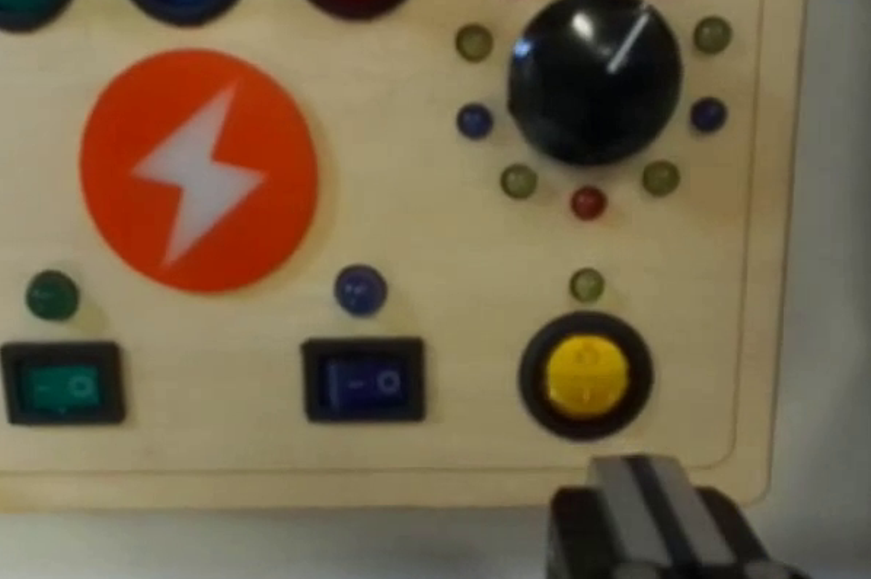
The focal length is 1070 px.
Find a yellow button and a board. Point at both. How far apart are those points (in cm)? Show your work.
Yellow button: at (587, 376), depth ≈ 18.1 cm
Board: at (201, 339), depth ≈ 18.6 cm
Gap across the image ≈ 6.7 cm
Depth gap = 18.6 - 18.1 = 0.5 cm
Straight-line distance = sqrt(gap across the image^2 + depth gap^2) = sqrt(6.7^2 + 0.5^2) = 6.7 cm
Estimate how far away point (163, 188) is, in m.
0.177
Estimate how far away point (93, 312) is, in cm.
18.6
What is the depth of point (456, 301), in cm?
18.1
